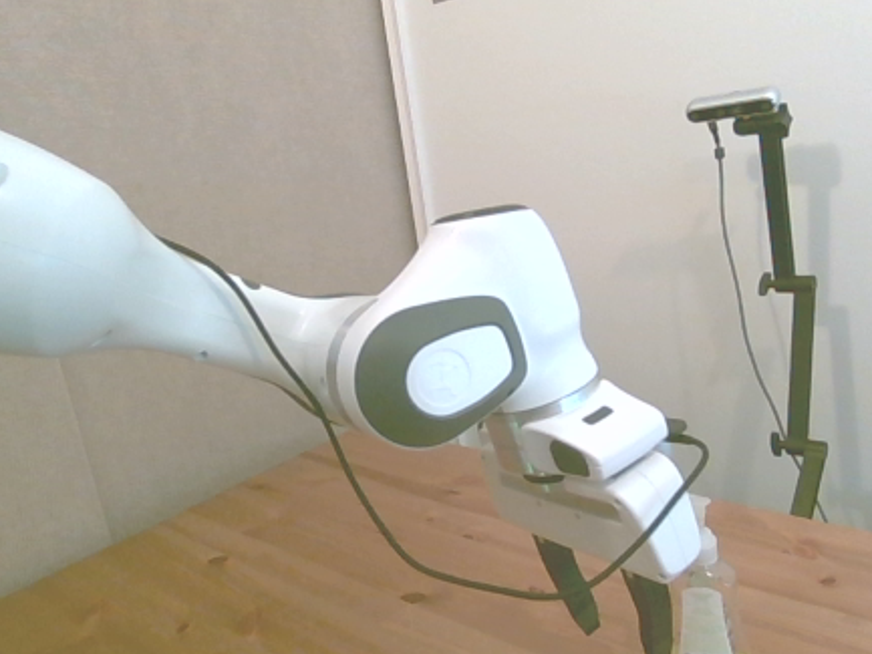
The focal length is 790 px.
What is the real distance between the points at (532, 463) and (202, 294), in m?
0.241
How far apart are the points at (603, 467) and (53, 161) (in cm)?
33.7
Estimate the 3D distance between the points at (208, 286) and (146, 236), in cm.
7.1
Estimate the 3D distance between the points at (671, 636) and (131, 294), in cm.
42.2
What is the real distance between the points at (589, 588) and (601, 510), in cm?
13.9
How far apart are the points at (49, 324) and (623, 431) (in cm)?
32.3
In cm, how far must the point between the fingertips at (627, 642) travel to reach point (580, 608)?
4.5
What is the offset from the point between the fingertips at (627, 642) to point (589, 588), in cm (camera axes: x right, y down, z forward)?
-2.5, -3.2, 3.0
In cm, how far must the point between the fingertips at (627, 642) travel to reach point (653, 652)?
5.1
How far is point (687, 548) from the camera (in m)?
0.495
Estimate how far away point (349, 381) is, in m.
0.463
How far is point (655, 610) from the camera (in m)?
0.543
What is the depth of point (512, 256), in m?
0.493
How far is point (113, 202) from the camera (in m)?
0.399
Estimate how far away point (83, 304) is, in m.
0.383
